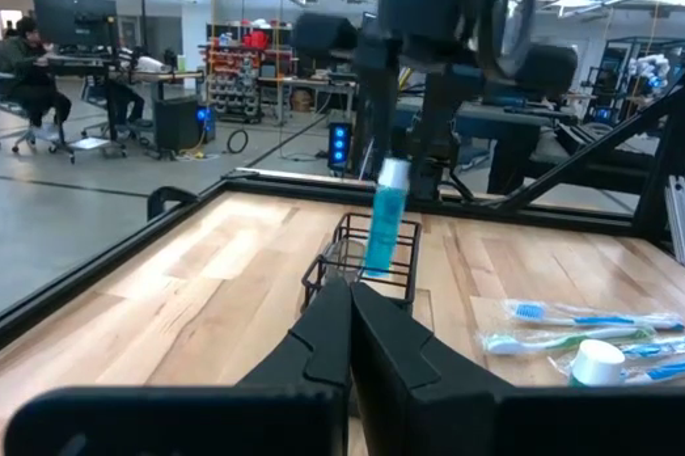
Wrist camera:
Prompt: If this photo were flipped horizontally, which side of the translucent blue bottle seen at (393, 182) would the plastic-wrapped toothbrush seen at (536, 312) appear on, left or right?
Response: Left

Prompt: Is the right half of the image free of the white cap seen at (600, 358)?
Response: No

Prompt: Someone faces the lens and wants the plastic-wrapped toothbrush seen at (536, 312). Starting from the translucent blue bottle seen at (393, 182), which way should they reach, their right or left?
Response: Left

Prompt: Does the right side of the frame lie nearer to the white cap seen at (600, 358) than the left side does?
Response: Yes

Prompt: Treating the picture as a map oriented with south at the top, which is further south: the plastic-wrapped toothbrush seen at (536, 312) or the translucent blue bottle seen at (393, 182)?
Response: The translucent blue bottle

